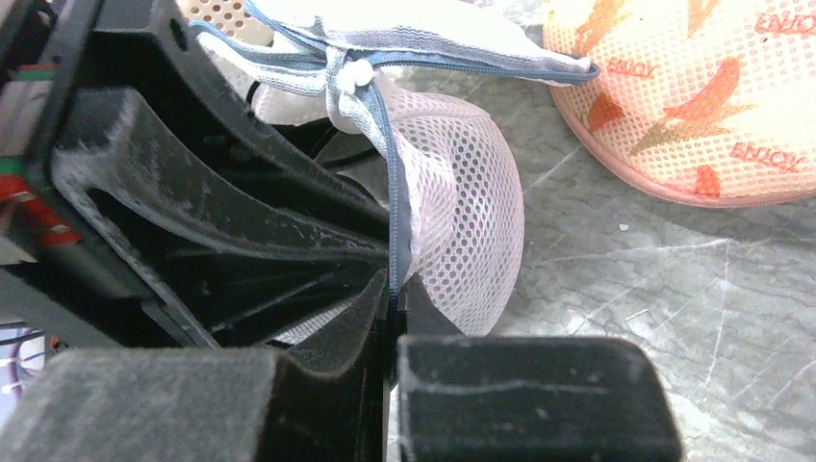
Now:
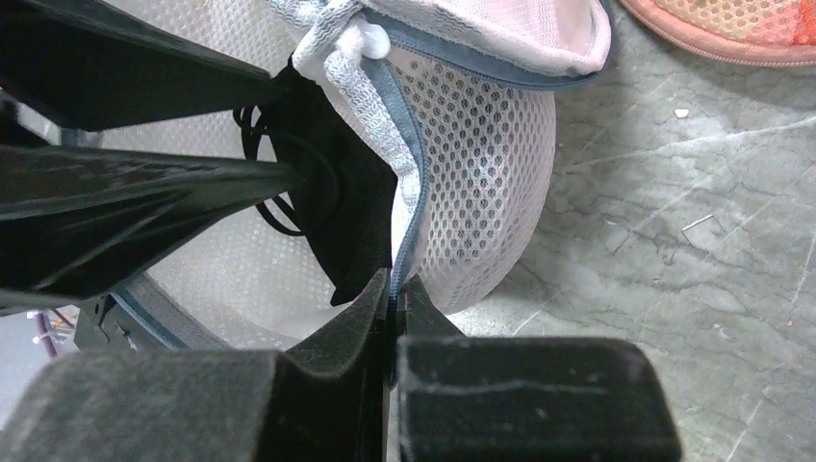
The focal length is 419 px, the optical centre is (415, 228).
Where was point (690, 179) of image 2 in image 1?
[630, 280]
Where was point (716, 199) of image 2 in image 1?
[649, 297]
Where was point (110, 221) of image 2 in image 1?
moved
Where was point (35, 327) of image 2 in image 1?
[6, 376]
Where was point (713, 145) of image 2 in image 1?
[647, 255]
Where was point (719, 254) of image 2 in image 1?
[652, 341]
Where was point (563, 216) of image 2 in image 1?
[532, 302]
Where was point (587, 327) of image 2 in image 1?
hidden
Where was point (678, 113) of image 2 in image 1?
[621, 227]
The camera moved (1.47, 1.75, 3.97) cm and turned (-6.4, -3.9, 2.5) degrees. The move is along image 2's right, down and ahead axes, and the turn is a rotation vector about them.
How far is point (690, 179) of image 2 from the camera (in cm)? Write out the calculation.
Same point in image 1: (630, 280)
Lens distortion: small
Without the rotation = (630, 280) rotated by (6.4, 3.9, -2.5) degrees = (667, 224)
Parallax in y = 224 - 179 = 45 px
Pixels from centre = 224 - 228 = -4 px
Depth = (focal length · move down - pixels from centre · move ahead) / parallax = (419 · 1.75 - (-4) · 3.97) / 45 = (733.25 - (-15.88)) / 45 = 749.13 / 45 = 16.6 cm
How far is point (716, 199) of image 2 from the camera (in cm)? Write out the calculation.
Same point in image 1: (649, 297)
Lens distortion: small
Without the rotation = (649, 297) rotated by (6.4, 3.9, -2.5) degrees = (687, 240)
Parallax in y = 240 - 199 = 41 px
Pixels from centre = 240 - 228 = 12 px
Depth = (focal length · move down - pixels from centre · move ahead) / parallax = (419 · 1.75 - 12 · 3.97) / 41 = (733.25 - 47.64) / 41 = 685.61 / 41 = 16.7 cm
